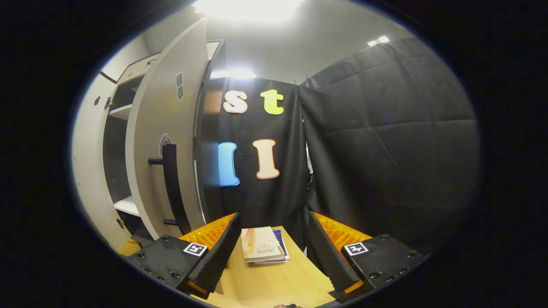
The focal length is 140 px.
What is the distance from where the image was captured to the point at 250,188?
92.4 cm

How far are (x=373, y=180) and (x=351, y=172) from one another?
14.9cm

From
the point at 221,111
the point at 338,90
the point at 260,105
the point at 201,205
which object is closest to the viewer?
the point at 201,205

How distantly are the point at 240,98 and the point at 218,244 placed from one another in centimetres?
106.1

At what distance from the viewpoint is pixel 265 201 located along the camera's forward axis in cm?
96.9

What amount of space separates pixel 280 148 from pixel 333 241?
3.225 ft

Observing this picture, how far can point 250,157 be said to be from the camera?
942 mm

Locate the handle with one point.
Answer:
(173, 188)

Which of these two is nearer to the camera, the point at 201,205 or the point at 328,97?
the point at 201,205

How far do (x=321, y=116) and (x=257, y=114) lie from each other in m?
0.48

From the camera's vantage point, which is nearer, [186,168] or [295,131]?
[186,168]

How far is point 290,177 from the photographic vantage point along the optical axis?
41.79 inches

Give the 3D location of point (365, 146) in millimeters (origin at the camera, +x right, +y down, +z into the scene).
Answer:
(438, -56, 557)

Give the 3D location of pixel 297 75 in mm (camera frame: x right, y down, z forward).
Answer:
(260, -1062, 1280)

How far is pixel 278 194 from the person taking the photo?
1024 millimetres

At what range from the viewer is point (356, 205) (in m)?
0.61

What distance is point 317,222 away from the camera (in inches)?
4.57

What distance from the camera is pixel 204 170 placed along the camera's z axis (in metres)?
0.35
